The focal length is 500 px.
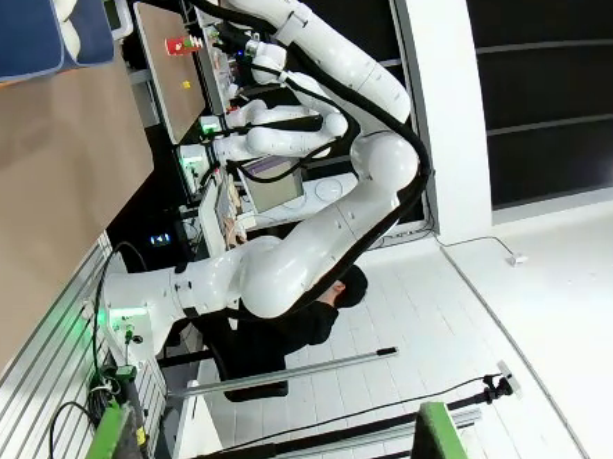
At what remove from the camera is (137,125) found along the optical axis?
101.8cm

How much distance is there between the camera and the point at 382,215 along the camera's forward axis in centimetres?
93.9

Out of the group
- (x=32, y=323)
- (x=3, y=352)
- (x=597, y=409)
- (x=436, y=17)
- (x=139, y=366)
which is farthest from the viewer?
(x=436, y=17)

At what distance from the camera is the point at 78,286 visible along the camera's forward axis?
2.887 ft

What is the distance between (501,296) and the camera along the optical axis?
3.557m

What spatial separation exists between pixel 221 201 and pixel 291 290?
1.627m

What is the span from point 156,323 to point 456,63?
3.796 meters

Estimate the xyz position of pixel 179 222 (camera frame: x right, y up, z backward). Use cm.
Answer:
(-54.9, 3.5, -213.6)

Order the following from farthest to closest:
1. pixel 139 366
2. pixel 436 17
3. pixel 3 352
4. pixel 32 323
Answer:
pixel 436 17 → pixel 139 366 → pixel 32 323 → pixel 3 352

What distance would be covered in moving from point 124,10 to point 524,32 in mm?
4139

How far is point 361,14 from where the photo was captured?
397.2 cm

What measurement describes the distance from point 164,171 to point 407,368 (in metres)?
2.039

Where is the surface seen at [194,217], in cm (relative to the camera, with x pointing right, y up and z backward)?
(-47.7, 5.7, -212.1)

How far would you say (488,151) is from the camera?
14.261 ft

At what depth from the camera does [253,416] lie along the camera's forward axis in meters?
2.982

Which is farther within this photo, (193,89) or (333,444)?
(193,89)

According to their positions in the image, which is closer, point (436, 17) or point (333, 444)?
point (333, 444)

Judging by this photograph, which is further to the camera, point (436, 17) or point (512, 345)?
point (436, 17)

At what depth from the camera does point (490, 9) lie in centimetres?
391.0

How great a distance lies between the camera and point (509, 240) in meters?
4.207

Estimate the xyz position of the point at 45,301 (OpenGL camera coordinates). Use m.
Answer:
(-0.283, -0.075, -0.490)

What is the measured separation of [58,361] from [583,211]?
15.577ft

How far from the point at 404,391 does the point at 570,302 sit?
142.5 cm
